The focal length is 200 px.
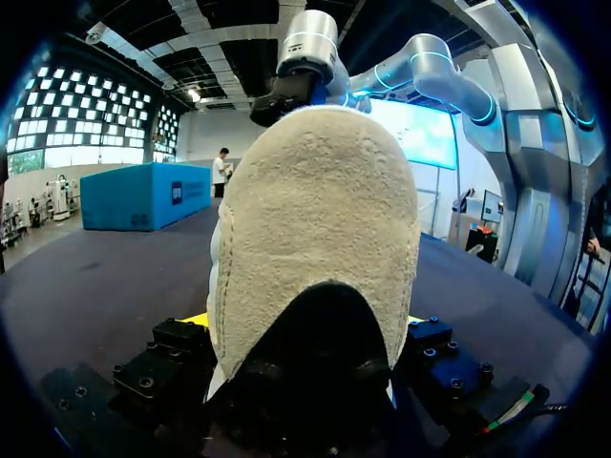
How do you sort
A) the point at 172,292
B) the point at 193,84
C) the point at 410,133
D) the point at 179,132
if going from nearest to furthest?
the point at 172,292 < the point at 410,133 < the point at 193,84 < the point at 179,132

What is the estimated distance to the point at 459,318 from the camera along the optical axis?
13.5 centimetres

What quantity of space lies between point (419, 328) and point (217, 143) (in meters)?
6.91

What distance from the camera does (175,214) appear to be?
41.1 cm

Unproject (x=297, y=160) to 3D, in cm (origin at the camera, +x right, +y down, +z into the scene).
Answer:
(-0.2, -1.9, 5.2)

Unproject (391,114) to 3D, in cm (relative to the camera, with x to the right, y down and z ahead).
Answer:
(89.4, -120.6, 165.3)

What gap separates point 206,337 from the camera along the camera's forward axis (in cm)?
6.8

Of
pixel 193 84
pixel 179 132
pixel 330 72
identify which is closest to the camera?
pixel 330 72

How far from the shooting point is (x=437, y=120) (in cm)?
148.2

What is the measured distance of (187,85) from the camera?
13.410ft

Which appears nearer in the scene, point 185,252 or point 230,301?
point 230,301

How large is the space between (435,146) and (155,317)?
2240 millimetres

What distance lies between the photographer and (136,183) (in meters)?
0.29

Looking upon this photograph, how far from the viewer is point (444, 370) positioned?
4.3cm

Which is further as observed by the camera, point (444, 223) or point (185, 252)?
point (444, 223)

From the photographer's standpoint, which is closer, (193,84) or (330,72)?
(330,72)

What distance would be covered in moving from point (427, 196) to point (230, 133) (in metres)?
5.82

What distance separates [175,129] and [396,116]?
6.90 metres

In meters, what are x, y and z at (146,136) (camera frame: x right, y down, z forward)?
(-4.960, -3.055, 4.371)

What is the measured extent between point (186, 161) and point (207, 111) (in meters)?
1.86

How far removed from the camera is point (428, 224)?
2913mm

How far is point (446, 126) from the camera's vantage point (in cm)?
146.1

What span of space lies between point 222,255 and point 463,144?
11.740ft
